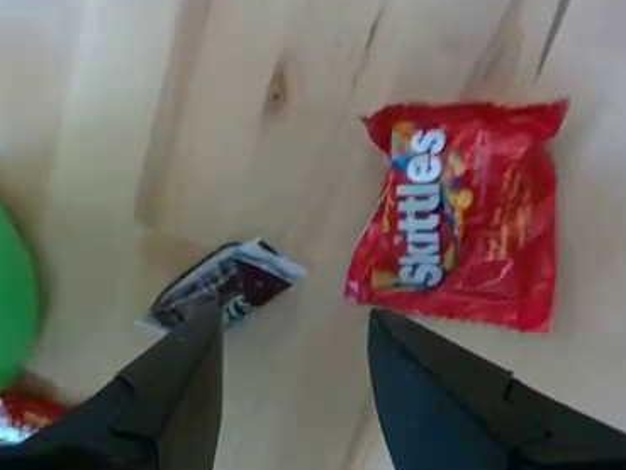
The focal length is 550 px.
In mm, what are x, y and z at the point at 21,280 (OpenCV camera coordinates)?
(-129, 20, 228)

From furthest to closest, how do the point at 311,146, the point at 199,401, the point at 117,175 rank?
the point at 117,175 → the point at 311,146 → the point at 199,401

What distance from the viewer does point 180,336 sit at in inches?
3.44

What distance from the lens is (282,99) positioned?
0.206m

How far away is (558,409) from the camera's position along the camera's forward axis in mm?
71

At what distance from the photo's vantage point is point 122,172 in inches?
8.96

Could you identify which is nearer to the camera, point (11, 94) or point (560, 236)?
point (560, 236)

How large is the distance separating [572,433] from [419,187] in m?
0.124

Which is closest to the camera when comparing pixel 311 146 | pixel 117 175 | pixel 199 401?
pixel 199 401

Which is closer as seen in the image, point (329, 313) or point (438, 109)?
point (438, 109)

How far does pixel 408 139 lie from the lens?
18.2 cm

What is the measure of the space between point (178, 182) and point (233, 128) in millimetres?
33

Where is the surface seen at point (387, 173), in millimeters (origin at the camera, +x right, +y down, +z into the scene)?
(25, -21, 192)

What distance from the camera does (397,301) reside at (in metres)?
0.207

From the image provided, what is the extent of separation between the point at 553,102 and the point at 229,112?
0.112 meters

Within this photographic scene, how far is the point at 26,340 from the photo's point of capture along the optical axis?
23.7cm

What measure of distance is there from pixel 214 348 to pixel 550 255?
140 mm

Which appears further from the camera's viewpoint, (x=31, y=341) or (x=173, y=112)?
(x=31, y=341)

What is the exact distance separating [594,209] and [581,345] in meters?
0.047

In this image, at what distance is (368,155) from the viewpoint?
8.00 inches

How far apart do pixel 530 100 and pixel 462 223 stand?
0.046 meters

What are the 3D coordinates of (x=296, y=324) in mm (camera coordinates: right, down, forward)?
(-8, 36, 222)

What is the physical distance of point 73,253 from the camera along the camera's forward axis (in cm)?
24.1
